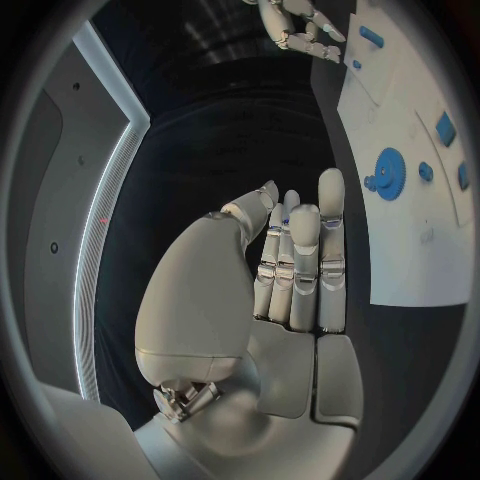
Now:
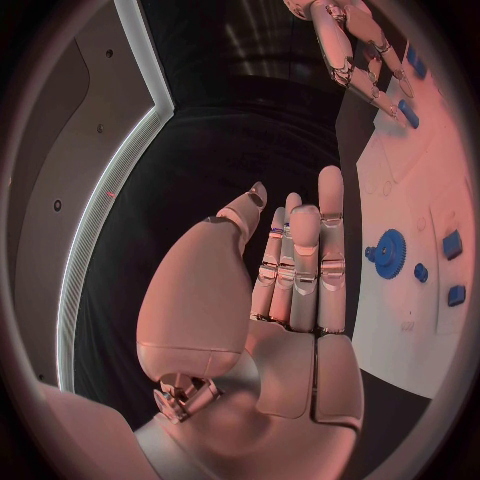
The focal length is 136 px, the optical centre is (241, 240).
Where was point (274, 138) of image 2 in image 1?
[253, 116]
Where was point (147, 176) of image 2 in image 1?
[136, 191]
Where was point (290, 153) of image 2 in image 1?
[272, 125]
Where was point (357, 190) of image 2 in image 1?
[343, 134]
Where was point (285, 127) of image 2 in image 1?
[262, 103]
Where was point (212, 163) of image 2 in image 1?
[196, 158]
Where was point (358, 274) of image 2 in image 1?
[362, 213]
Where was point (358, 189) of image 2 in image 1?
[344, 132]
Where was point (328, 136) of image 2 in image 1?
[306, 100]
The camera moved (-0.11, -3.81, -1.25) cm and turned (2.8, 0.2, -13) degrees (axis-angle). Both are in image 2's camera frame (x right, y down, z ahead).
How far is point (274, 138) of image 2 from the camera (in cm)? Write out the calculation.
Match in image 1: (253, 116)
Lens distortion: too large to triangulate
Depth ≈ 77.4 cm
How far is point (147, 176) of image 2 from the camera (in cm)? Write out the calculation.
Match in image 1: (136, 191)
Lens distortion: too large to triangulate
Depth ≈ 87.5 cm
